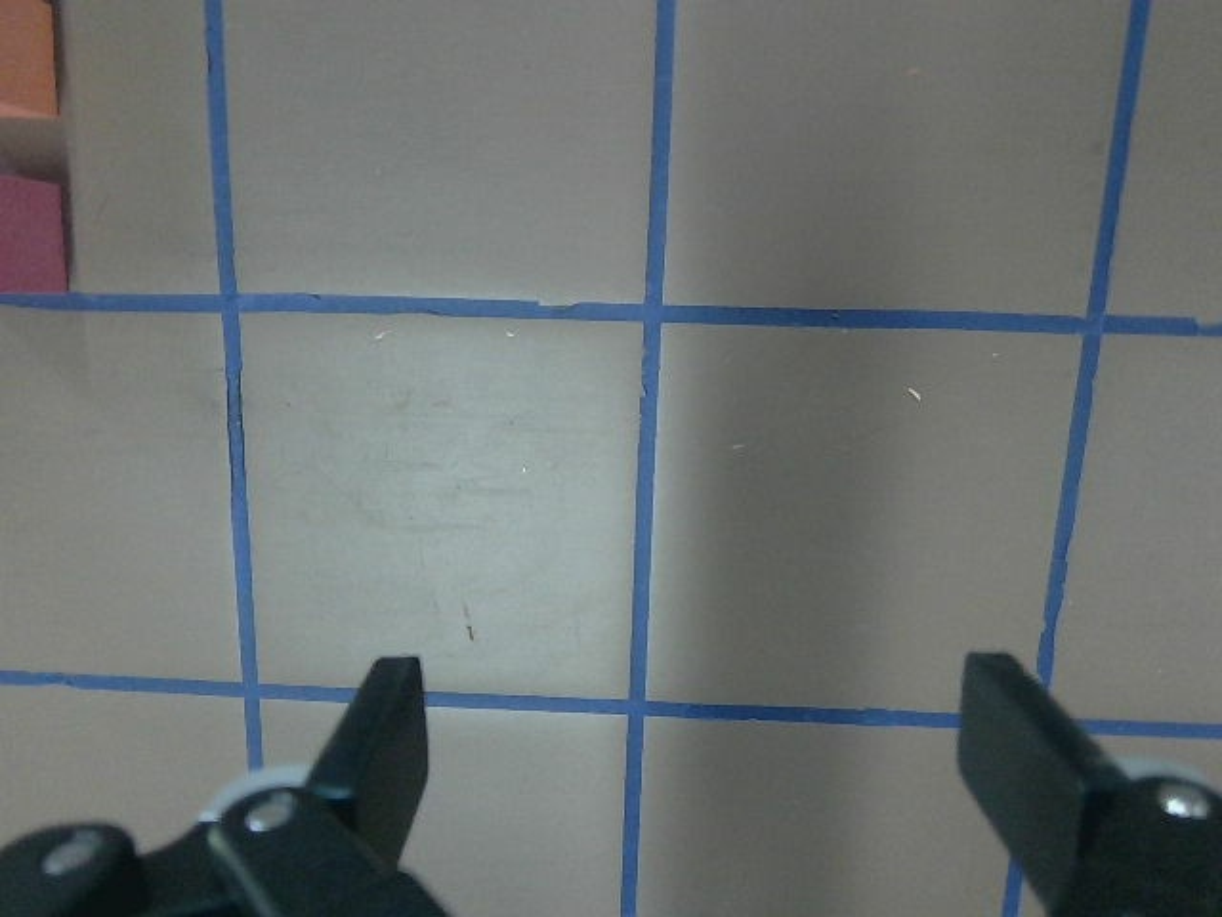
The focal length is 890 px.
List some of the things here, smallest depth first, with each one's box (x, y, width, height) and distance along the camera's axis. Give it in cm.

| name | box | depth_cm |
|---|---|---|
| orange block | [0, 0, 57, 118] | 46.2 |
| dark red block | [0, 176, 67, 116] | 47.6 |

